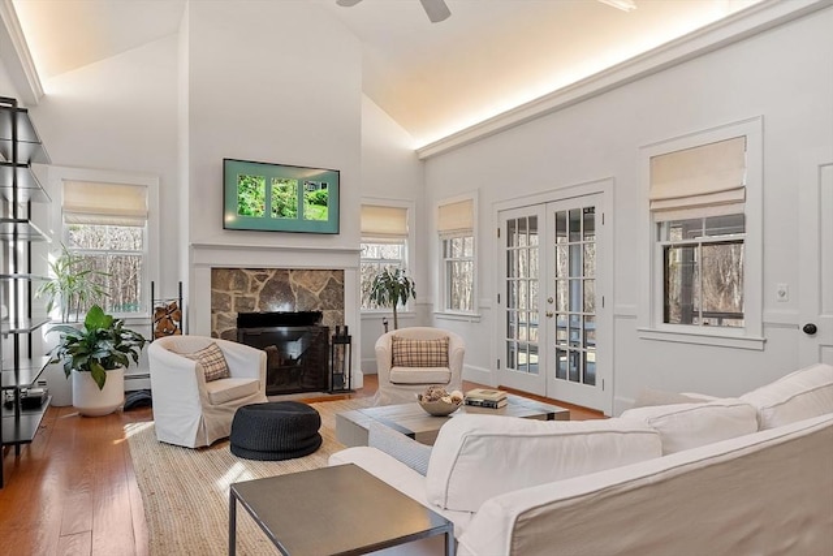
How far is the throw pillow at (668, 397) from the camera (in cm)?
305.0
